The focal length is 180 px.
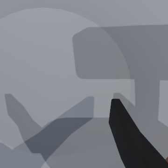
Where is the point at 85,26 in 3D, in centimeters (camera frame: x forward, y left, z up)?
(11.4, -0.1, 3.7)

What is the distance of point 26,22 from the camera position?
0.360ft

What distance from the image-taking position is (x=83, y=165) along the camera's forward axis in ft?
0.524

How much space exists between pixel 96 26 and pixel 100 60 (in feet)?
0.074

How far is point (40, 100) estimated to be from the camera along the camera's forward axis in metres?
0.134

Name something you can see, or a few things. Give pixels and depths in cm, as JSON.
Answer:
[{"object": "plate", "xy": [59, 75], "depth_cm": 12.6}]

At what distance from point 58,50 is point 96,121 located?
2.58 inches

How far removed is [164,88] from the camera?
0.424ft

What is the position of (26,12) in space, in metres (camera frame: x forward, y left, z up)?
(0.107, 0.036, 0.045)

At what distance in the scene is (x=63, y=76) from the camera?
127mm

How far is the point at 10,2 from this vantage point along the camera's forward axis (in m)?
0.102

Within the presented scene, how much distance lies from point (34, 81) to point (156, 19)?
8.8cm

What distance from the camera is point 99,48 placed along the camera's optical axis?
0.121 m

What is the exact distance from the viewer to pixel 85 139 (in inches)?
6.02
